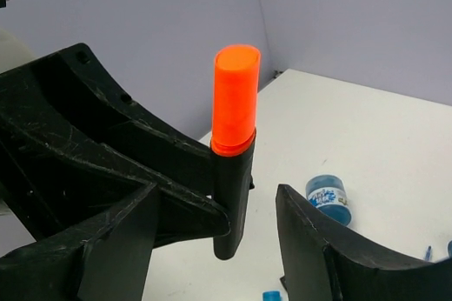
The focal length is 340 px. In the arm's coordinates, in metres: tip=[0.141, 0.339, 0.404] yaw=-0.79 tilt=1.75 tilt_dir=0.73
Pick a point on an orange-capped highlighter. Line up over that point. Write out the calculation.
Orange-capped highlighter: pixel (237, 62)
Where the gripper would land: (215, 192)
Gap right in the picture ≈ 0.025 m
Gap up in the picture ≈ 0.004 m
Picture right, in the arm's axes = (cos(yaw), sin(yaw)) = (cos(-0.79), sin(-0.79)) = (0.704, -0.710)
Picture up, in the arm's axes = (-sin(yaw), cos(yaw)) = (0.710, 0.704)
Move = gap right × picture right + gap up × picture up = 0.025 × (0.704, -0.710) + 0.004 × (0.710, 0.704) = (0.020, -0.015) m
New position = tip + move = (0.141, 0.339) + (0.020, -0.015) = (0.161, 0.324) m
Distance to move = √(0.020² + (-0.015)²) = 0.025 m
Lined up before moving (within 0.02 m)? 0.025 ≥ 0.02, so no
